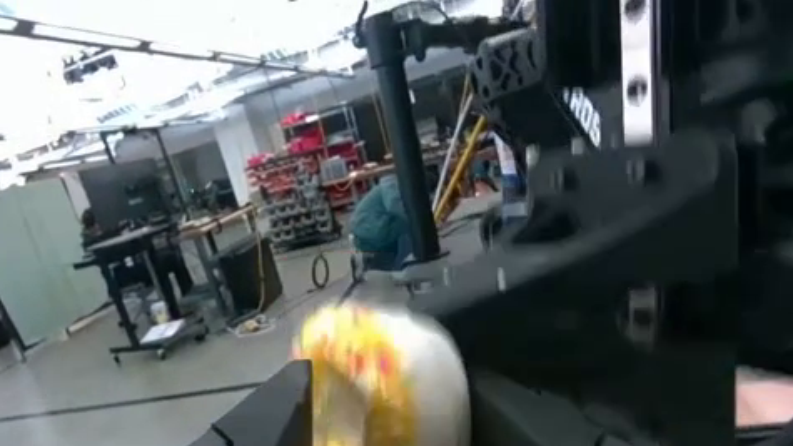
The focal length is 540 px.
### What is the separation between the fingertips and the donut near (381, 411)? Give it in centimeters. Number only.
1.4

